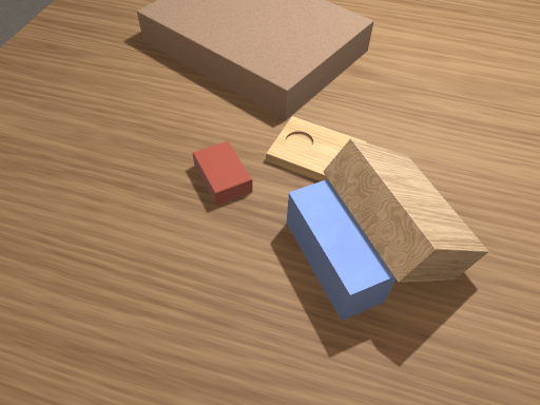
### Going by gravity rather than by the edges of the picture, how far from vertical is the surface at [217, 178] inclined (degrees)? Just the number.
90

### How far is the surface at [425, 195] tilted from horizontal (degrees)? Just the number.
35

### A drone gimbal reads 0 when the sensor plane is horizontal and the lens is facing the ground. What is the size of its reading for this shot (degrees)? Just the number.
38

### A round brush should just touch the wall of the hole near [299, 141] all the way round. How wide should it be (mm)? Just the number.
32

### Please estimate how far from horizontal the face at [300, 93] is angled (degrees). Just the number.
90

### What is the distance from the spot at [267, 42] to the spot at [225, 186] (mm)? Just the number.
218

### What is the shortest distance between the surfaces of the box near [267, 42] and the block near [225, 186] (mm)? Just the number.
84

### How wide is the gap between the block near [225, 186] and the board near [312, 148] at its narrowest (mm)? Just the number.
33

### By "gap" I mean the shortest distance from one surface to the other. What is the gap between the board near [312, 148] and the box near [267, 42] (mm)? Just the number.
8

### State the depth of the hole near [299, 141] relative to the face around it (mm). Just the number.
4

